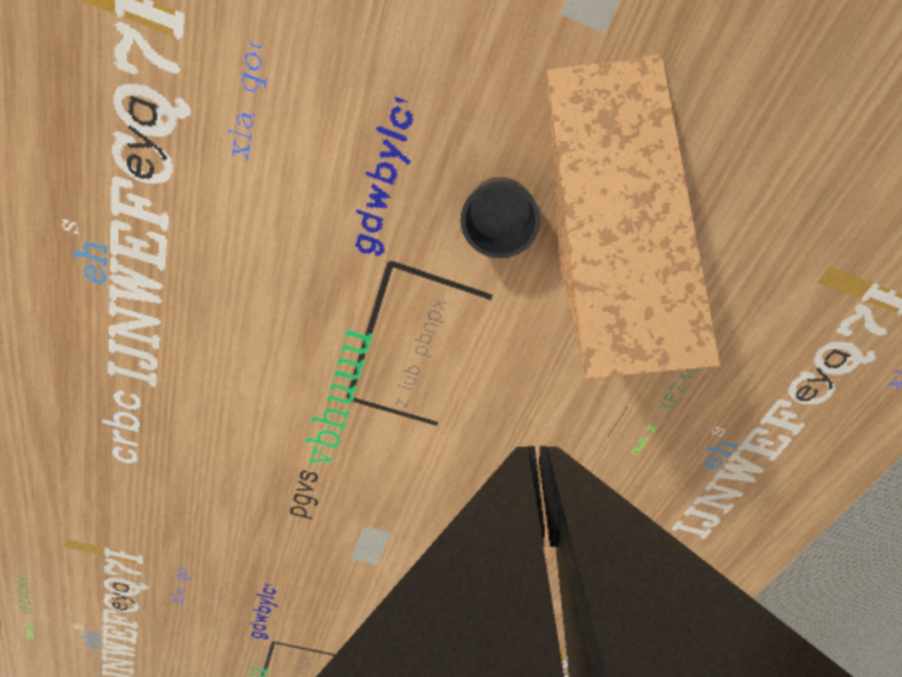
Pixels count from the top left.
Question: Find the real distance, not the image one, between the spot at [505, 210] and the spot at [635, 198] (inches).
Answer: 2.4 inches

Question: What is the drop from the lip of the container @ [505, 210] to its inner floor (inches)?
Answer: 0.5 inches

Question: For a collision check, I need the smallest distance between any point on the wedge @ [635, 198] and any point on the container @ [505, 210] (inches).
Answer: 0.3 inches

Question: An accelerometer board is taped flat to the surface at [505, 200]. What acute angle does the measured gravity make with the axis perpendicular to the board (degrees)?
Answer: 0°

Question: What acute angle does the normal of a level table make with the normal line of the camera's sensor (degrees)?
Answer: 33°

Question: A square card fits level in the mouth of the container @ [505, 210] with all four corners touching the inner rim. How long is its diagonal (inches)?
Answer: 1.1 inches

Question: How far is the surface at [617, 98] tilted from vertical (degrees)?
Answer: 46°

